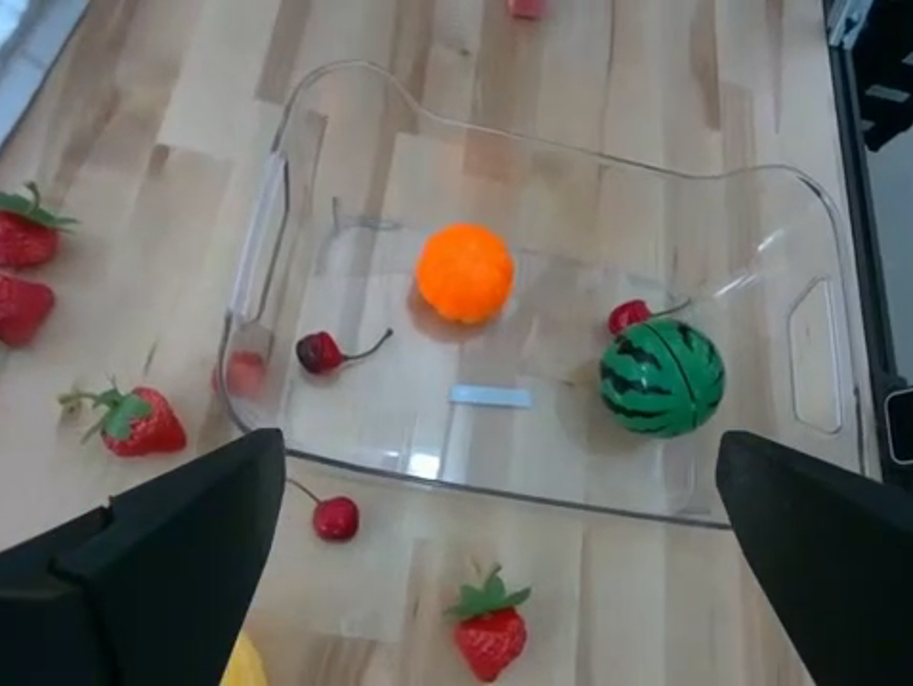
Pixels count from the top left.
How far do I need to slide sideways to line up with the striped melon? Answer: 9.3 cm to the right.
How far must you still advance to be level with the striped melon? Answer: 18.3 cm.
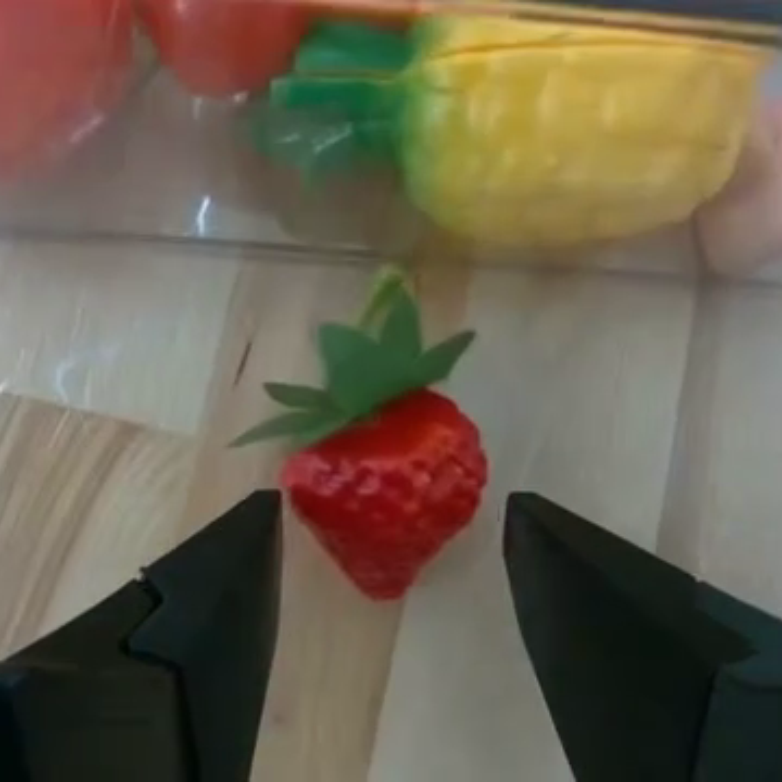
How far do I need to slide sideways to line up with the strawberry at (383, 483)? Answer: 0.3 cm to the left.
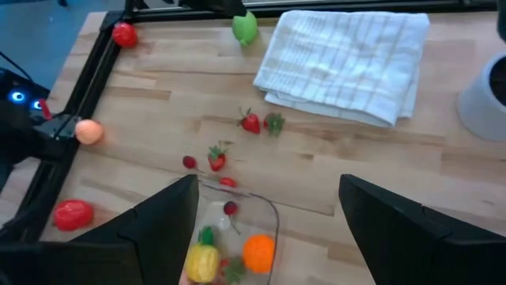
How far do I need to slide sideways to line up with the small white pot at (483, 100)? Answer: 27.0 cm to the right.
